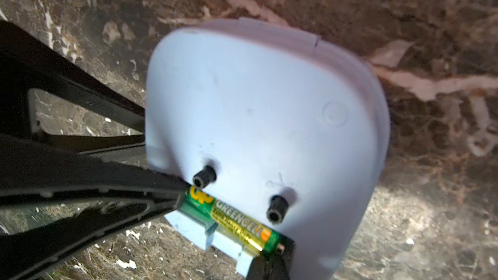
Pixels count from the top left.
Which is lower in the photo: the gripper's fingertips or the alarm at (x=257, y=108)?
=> The gripper's fingertips.
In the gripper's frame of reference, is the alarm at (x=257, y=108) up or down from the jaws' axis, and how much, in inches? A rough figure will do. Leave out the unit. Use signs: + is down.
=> -2
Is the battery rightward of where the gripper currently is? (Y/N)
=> N.
